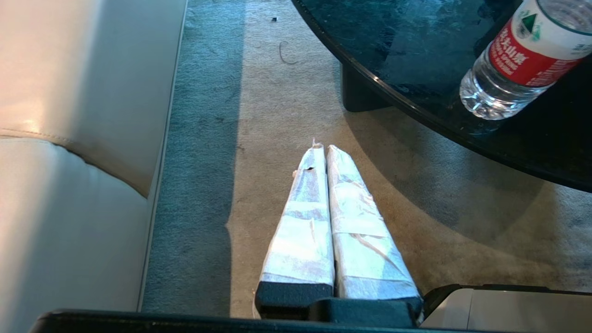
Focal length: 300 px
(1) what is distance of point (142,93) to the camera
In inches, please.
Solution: Point (142,93) sits about 21in away.
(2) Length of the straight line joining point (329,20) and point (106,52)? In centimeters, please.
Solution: Best guess: 32cm.
